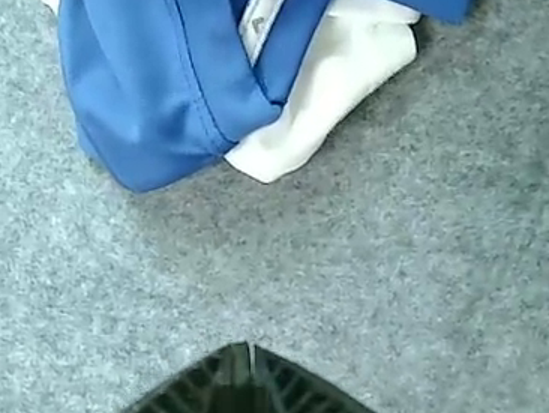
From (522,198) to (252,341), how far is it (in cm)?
11.9

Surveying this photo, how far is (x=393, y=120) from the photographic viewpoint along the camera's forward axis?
258mm

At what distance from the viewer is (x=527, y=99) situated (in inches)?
9.64

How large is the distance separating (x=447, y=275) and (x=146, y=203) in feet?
0.419

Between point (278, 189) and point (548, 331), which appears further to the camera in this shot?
point (278, 189)

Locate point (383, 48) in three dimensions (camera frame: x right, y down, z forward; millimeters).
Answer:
(38, -55, 242)

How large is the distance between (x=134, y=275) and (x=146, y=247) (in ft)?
0.045

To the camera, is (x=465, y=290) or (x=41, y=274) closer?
(x=465, y=290)

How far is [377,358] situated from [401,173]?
0.236ft

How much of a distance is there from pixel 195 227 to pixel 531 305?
13.5 cm

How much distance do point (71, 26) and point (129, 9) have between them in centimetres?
2.8

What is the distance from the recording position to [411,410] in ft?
0.840

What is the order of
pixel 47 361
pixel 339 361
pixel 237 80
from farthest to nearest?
pixel 47 361 → pixel 339 361 → pixel 237 80

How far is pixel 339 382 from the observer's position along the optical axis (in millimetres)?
264

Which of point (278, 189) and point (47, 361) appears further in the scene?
point (47, 361)

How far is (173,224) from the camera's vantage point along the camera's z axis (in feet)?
0.933

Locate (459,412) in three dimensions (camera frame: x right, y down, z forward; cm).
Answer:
(7.0, 7.8, 25.1)

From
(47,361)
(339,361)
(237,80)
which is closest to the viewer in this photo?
(237,80)

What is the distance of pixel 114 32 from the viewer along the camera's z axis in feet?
0.763

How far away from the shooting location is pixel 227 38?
227 mm

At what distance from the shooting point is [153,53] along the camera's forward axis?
233 mm

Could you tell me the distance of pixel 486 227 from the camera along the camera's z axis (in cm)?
24.9

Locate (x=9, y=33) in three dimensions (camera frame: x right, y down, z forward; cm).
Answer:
(-11.5, -7.5, 30.4)
